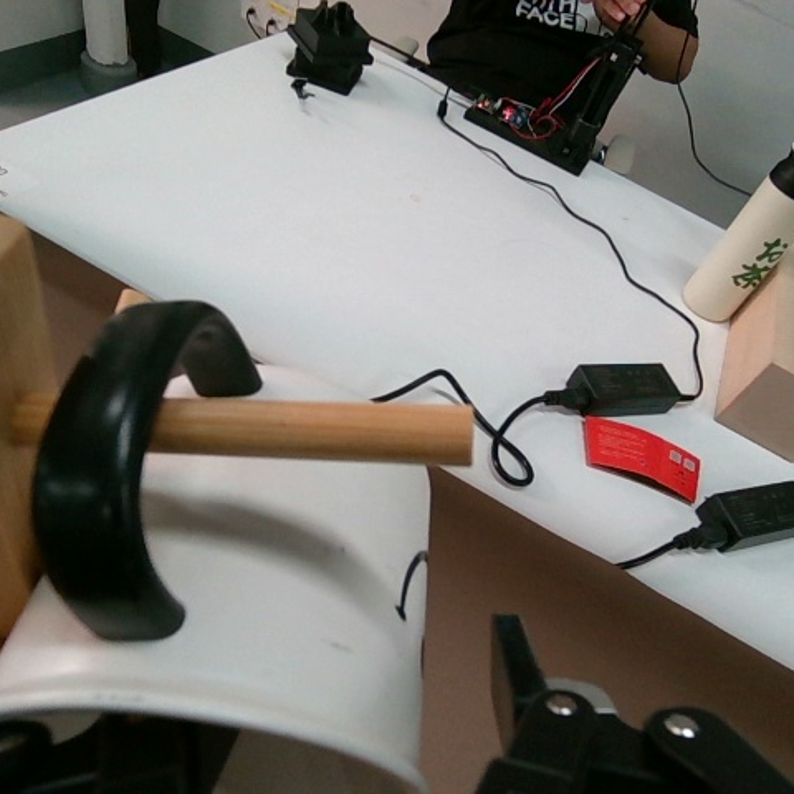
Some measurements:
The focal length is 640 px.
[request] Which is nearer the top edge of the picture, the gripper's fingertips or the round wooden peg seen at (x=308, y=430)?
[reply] The round wooden peg seen at (x=308, y=430) is nearer the top of the picture than the gripper's fingertips.
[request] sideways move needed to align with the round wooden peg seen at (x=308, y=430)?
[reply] Approximately 0.6 cm left.
